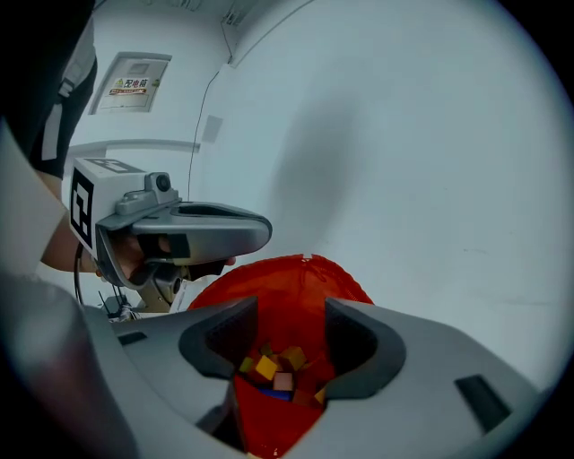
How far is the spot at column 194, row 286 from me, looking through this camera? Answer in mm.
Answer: 897 mm
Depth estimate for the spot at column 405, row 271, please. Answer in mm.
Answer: 196 mm
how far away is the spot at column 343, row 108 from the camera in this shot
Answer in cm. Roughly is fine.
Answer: 23 cm
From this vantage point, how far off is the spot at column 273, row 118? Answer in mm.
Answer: 390 mm
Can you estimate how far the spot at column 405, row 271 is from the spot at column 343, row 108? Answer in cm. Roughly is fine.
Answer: 36 cm
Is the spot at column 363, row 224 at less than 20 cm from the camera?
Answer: Nope
